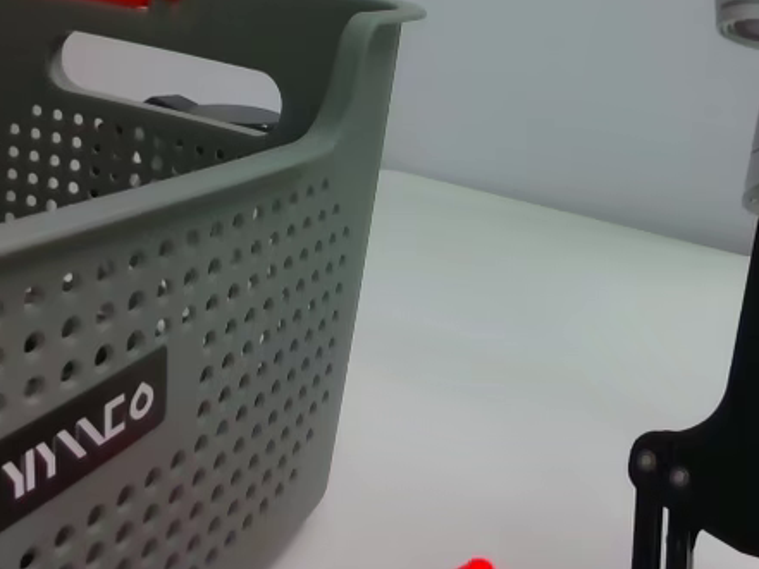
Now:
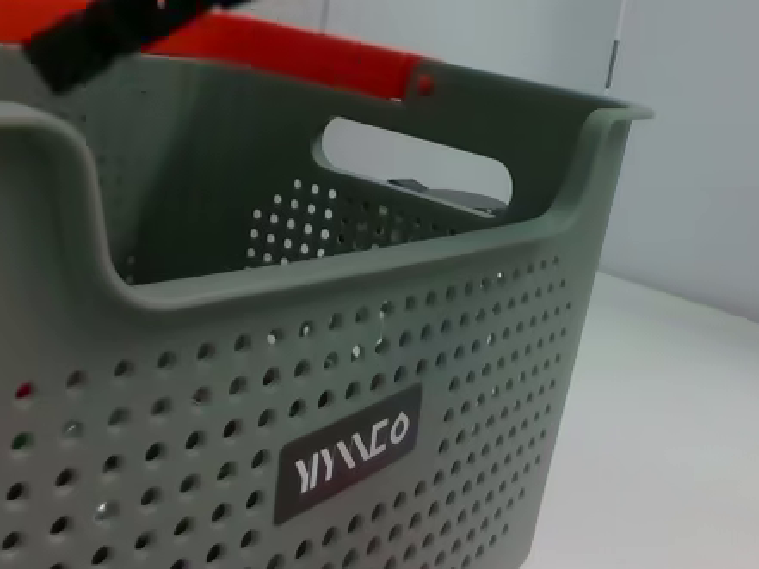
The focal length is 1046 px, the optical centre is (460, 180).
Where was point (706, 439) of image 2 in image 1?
[511, 337]
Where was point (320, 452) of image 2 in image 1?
[36, 449]
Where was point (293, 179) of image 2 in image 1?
[31, 105]
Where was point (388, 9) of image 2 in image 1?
out of view
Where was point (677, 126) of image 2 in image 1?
[471, 17]
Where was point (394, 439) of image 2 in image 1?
[137, 414]
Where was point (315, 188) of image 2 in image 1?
[58, 113]
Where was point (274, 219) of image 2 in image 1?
[14, 152]
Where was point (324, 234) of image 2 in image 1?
[74, 165]
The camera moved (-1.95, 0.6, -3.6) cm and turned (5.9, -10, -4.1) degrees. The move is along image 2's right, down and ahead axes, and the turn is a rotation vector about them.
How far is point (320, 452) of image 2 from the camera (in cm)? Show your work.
Match in image 1: (36, 449)
Lens distortion: small
Without the rotation = (36, 449) rotated by (-5.9, 10, 4.1) degrees = (206, 525)
Parallax in x = 206 - 320 = -114 px
Pixels from centre = 206 - 460 = -254 px
Depth = (focal length × move right - pixels from centre × move ahead) / parallax = (1046 × (-1.95) - (-254) × (-3.6)) / (-114) = (-2039.7 - 914.4) / (-114) = -2954.1 / (-114) = 25.9 cm
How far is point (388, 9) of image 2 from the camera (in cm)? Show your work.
Match in image 1: out of view, so can't triangulate
Estimated depth ≈ 65.5 cm
